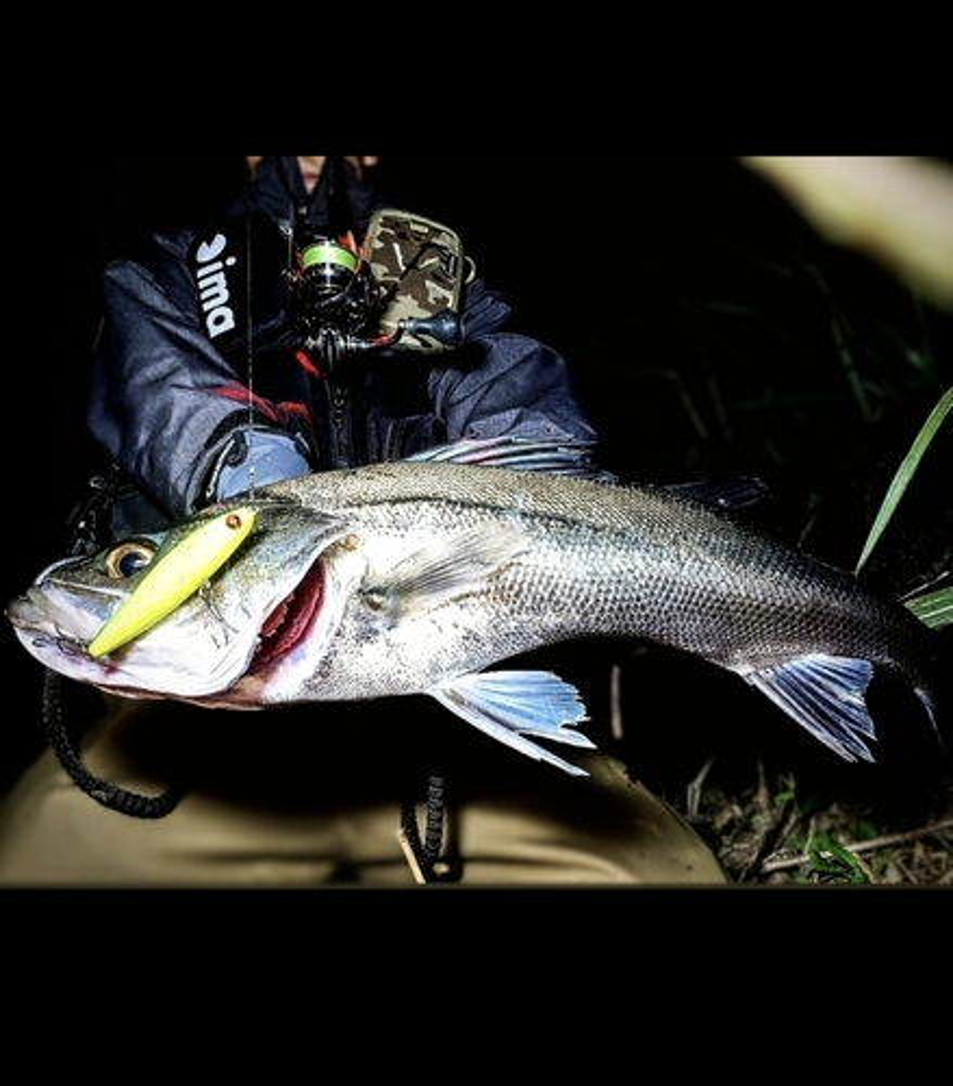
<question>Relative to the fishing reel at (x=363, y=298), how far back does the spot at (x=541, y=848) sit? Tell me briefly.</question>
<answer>18.3cm more distance.</answer>
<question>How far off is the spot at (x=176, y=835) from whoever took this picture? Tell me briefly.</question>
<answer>103.0cm, roughly.</answer>
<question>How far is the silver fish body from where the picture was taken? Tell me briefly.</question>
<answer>Around 81.7cm.</answer>
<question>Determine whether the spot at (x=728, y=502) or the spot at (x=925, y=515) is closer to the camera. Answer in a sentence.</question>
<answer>The spot at (x=728, y=502) is nearer the lens.</answer>
